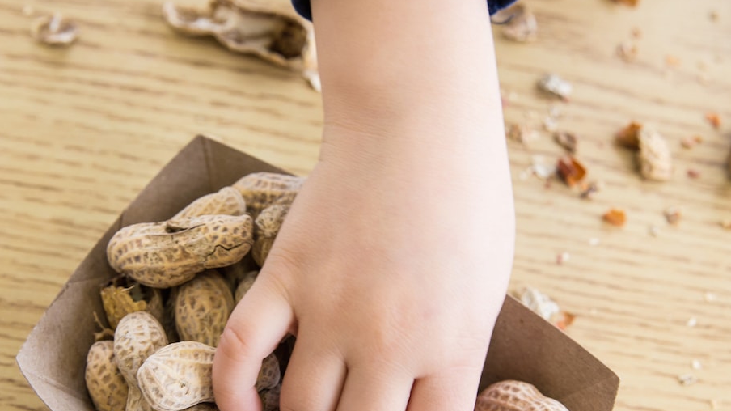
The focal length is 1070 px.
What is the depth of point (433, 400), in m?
0.257
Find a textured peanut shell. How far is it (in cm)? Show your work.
Pixel: (179, 248)
Edges: (108, 260), (253, 234)
Apparent size = √((253 − 108)² + (260 − 234)²) = 147 px
True size ≈ 3.7 cm
Depth = focal length × true size / apparent size = 1070 × 3.7 / 147 = 26.9 cm
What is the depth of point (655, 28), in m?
0.371
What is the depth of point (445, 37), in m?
0.265
